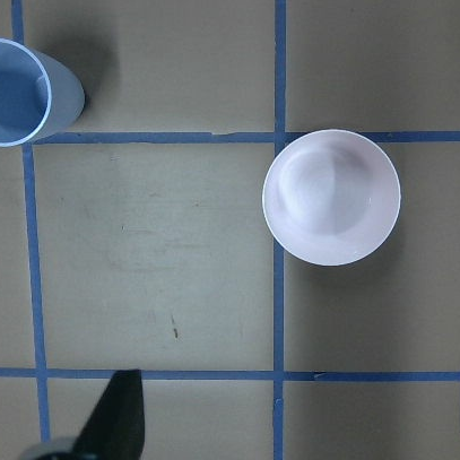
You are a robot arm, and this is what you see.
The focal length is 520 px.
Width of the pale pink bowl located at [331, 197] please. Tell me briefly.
Close to 11.9 centimetres.
